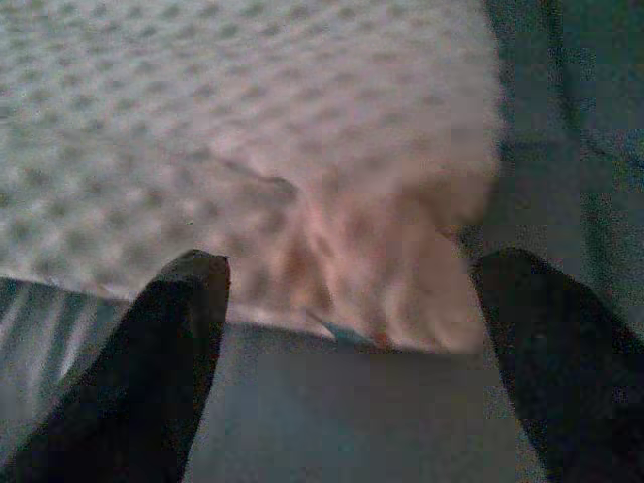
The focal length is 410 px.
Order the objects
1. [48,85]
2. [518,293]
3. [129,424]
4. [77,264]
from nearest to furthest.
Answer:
1. [129,424]
2. [518,293]
3. [77,264]
4. [48,85]

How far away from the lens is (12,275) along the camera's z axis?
162 mm

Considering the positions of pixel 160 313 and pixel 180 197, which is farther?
pixel 180 197

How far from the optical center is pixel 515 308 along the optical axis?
8.1 centimetres

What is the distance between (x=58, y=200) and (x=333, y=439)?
0.145 m

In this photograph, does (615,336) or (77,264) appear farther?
(77,264)

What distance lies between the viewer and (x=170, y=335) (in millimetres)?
64

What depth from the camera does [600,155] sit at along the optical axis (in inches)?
9.59

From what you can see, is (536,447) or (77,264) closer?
(536,447)

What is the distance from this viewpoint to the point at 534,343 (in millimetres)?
74

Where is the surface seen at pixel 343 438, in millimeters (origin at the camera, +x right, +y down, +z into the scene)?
(8, 81, 162)

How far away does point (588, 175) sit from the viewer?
0.773 feet

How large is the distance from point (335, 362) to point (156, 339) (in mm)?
114

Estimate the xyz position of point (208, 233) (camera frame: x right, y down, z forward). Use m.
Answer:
(-0.043, -0.001, 0.151)

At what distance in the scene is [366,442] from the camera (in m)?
0.160

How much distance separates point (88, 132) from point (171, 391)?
152mm

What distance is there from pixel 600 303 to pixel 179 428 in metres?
0.076

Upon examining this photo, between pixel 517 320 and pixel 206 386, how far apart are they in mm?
65

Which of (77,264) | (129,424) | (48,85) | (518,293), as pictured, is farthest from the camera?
(48,85)

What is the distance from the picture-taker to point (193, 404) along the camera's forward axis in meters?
0.076

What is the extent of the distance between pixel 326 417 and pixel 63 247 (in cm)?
12.3

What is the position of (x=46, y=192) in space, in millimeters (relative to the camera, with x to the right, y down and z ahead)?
(-111, -18, 161)

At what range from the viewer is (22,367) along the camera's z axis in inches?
7.09
